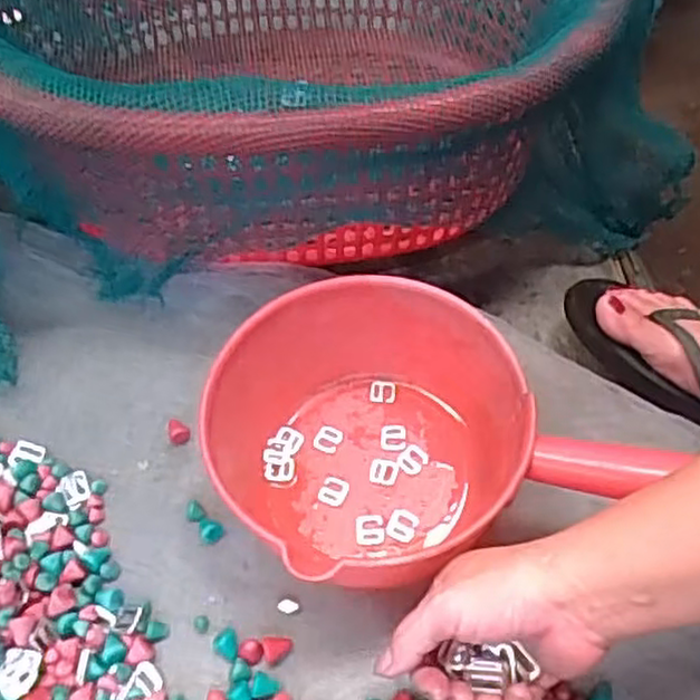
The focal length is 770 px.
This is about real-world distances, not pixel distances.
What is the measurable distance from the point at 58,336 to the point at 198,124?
0.21 m

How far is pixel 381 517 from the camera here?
51.3cm

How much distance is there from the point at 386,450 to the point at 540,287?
0.664ft

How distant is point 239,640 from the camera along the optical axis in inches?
18.67

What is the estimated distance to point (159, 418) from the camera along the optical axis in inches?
21.65

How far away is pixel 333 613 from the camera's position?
480 millimetres

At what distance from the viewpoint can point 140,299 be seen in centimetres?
60.0

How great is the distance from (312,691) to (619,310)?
324mm

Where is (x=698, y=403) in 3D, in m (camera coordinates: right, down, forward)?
(0.240, 0.036, 0.530)

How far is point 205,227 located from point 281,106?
13.0cm

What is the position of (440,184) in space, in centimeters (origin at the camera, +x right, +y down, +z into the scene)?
(6.8, -12.3, 56.7)

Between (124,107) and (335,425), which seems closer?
(124,107)

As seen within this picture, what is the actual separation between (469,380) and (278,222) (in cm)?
17.3

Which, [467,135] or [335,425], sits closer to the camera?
[467,135]

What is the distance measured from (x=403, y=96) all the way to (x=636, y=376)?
256mm

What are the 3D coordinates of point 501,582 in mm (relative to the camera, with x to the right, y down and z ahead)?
(71, 108, 370)

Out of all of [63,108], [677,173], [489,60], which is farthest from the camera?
[489,60]

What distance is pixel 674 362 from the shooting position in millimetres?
541

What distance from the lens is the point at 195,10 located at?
75.7cm

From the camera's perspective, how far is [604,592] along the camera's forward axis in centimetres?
35.1

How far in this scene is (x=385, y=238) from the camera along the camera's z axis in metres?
0.62

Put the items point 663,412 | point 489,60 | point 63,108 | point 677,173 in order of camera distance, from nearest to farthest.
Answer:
point 63,108 < point 663,412 < point 677,173 < point 489,60

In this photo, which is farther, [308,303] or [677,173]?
[677,173]
